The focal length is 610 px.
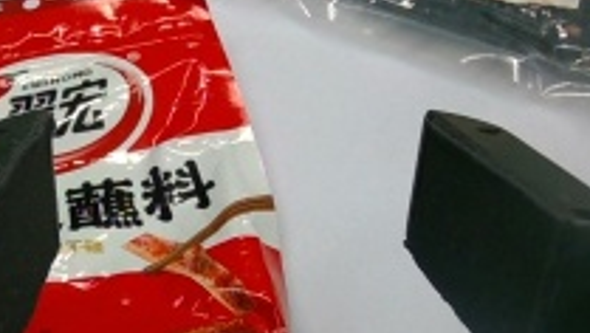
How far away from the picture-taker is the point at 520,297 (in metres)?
0.086

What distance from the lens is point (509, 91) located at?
304mm

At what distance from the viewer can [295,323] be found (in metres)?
0.202

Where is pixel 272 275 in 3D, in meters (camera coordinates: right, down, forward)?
(-0.008, 0.035, 0.196)

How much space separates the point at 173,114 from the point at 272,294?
9.4 centimetres

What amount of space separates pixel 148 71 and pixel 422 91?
0.126 m

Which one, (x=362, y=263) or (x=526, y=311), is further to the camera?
(x=362, y=263)

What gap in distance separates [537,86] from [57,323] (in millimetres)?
237

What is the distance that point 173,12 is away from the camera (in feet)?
0.919

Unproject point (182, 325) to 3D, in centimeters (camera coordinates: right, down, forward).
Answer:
(-3.4, 4.8, 18.0)

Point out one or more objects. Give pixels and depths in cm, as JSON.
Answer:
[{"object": "red packet", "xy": [94, 241], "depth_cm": 20.1}]

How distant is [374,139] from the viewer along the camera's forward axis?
10.58 inches

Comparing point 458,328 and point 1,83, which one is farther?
point 1,83

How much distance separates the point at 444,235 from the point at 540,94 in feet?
0.734

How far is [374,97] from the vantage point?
0.289 meters

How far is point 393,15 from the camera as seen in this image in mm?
317

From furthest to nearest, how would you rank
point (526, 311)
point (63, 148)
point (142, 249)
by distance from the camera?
point (63, 148)
point (142, 249)
point (526, 311)

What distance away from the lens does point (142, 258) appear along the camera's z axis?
0.655ft
